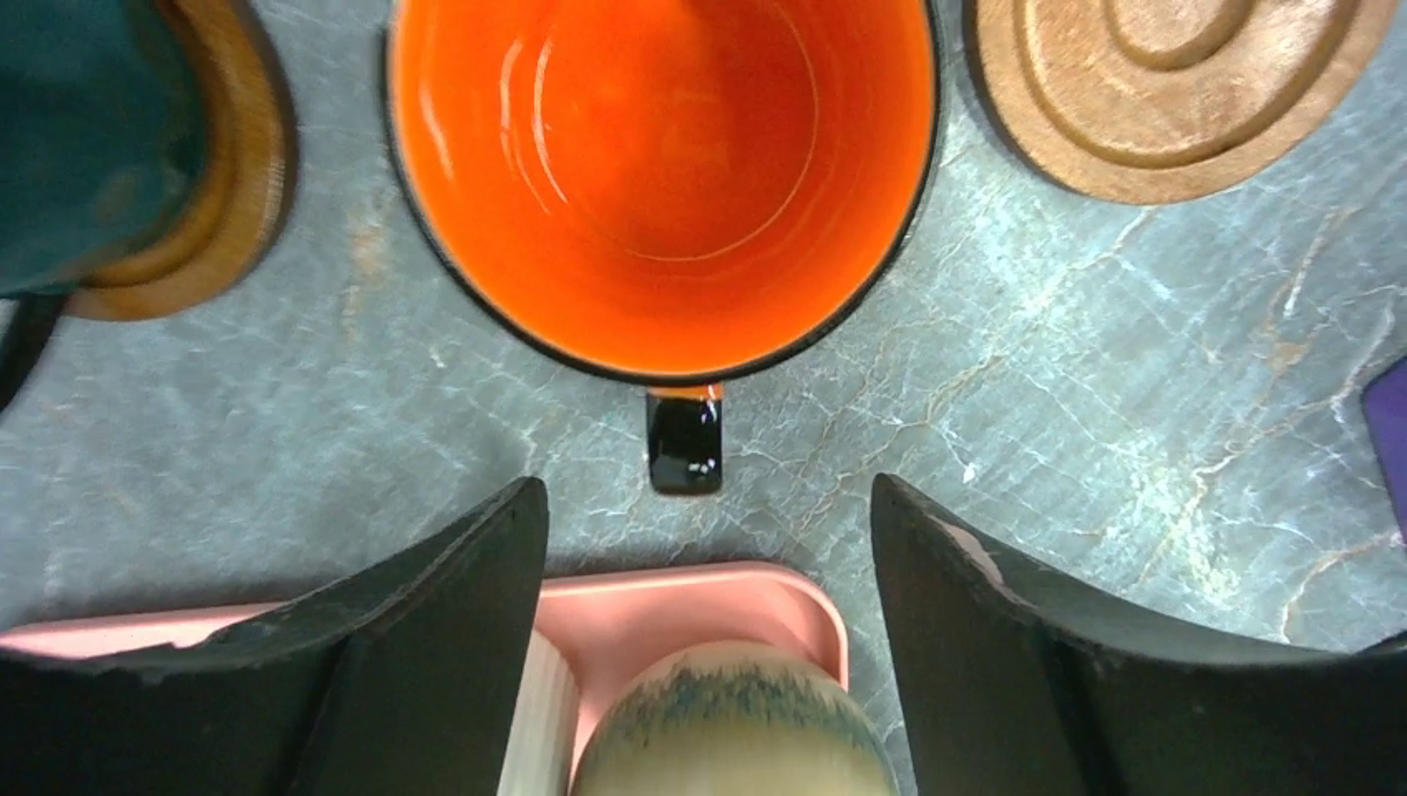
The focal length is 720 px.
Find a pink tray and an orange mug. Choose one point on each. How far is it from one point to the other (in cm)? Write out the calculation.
Pink tray: at (628, 617), depth ≈ 25.2 cm
Orange mug: at (666, 150), depth ≈ 18.8 cm
Offset across the image ≈ 14.3 cm
Depth offset = 25.2 - 18.8 = 6.4 cm
Total distance = √(offset across the image² + depth offset²) = √(14.3² + 6.4²) = 15.7 cm
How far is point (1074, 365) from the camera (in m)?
0.23
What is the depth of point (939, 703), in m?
0.10
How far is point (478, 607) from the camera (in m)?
0.11
